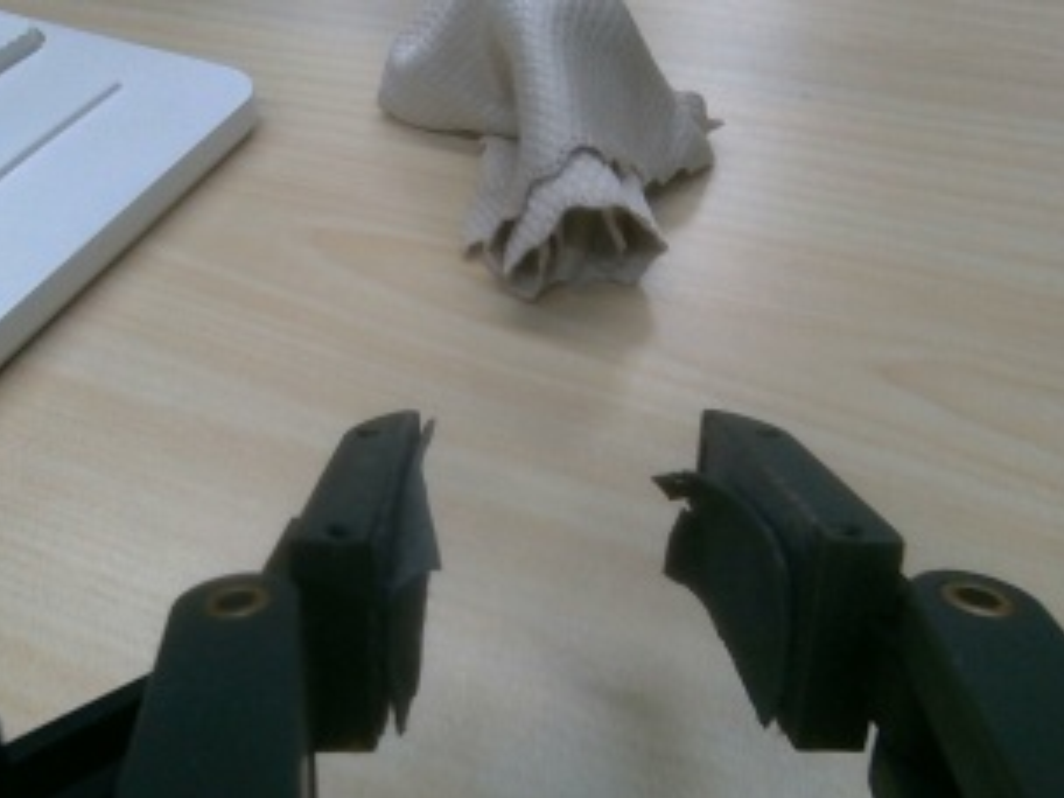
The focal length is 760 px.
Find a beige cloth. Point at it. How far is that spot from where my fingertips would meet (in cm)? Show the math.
Where the fingertips would meet: at (549, 465), depth ≈ 11.2 cm
Beige cloth: at (530, 75), depth ≈ 17.1 cm
Forward = object depth - fingertip depth = 17.1 - 11.2 = 5.9 cm
Right of the fingertips ≈ 0.0 cm
Down from the fingertips ≈ -8.4 cm
Straight-line distance = sqrt(forward^2 + right^2 + down^2) = sqrt(5.9^2 + 0.0^2 + (-8.4)^2) = 10.3 cm
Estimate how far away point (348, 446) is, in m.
0.090
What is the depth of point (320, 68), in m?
0.269
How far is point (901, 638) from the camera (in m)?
0.068
